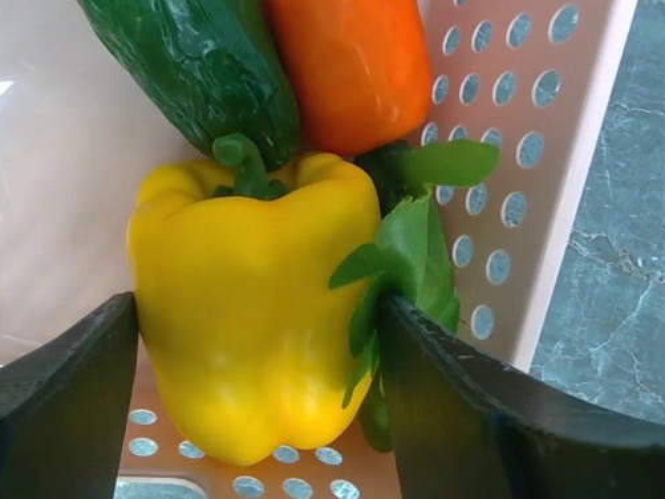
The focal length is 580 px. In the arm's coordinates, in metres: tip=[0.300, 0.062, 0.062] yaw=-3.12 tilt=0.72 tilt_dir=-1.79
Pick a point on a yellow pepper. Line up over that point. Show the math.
Yellow pepper: pixel (246, 300)
Where the gripper would land: (259, 306)
Offset right in the picture ≈ -0.007 m
Offset up in the picture ≈ 0.007 m
Picture right, in the arm's axes = (cos(yaw), sin(yaw)) = (cos(-3.12), sin(-3.12)) = (-1.000, -0.022)
Picture up, in the arm's axes = (-sin(yaw), cos(yaw)) = (0.022, -1.000)
Move = offset right · picture right + offset up · picture up = -0.007 · (-1.000, -0.022) + 0.007 · (0.022, -1.000) = (0.007, -0.007) m
Target = tip + move = (0.300, 0.062) + (0.007, -0.007) = (0.307, 0.055) m
Length of the move = √(0.007² + (-0.007)²) = 0.010 m
Already lined up (within 0.02 m)? 0.010 < 0.02, so yes
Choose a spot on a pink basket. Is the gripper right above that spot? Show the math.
Pink basket: pixel (518, 114)
Where the gripper would land: (259, 306)
Offset right in the picture ≈ 0.064 m
Offset up in the picture ≈ 0.049 m
Picture right, in the arm's axes = (cos(yaw), sin(yaw)) = (cos(-3.12), sin(-3.12)) = (-1.000, -0.022)
Picture up, in the arm's axes = (-sin(yaw), cos(yaw)) = (0.022, -1.000)
Move = offset right · picture right + offset up · picture up = 0.064 · (-1.000, -0.022) + 0.049 · (0.022, -1.000) = (-0.063, -0.050) m
Target = tip + move = (0.300, 0.062) + (-0.063, -0.050) = (0.237, 0.012) m
Length of the move = √((-0.063)² + (-0.050)²) = 0.080 m
Lined up (within 0.02 m)? 0.080 ≥ 0.02, so no
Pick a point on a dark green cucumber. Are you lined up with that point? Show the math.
Dark green cucumber: pixel (173, 28)
Where the gripper would land: (259, 306)
Offset right in the picture ≈ -0.020 m
Offset up in the picture ≈ 0.069 m
Picture right, in the arm's axes = (cos(yaw), sin(yaw)) = (cos(-3.12), sin(-3.12)) = (-1.000, -0.022)
Picture up, in the arm's axes = (-sin(yaw), cos(yaw)) = (0.022, -1.000)
Move = offset right · picture right + offset up · picture up = -0.020 · (-1.000, -0.022) + 0.069 · (0.022, -1.000) = (0.022, -0.069) m
Target = tip + move = (0.300, 0.062) + (0.022, -0.069) = (0.322, -0.007) m
Length of the move = √(0.022² + (-0.069)²) = 0.072 m
Lined up (within 0.02 m)? 0.072 ≥ 0.02, so no
